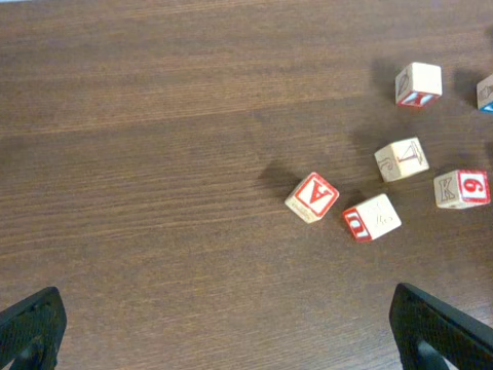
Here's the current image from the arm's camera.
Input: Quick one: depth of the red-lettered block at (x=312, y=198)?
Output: about 11.0in
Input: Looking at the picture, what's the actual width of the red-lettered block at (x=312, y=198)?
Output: about 1.2in
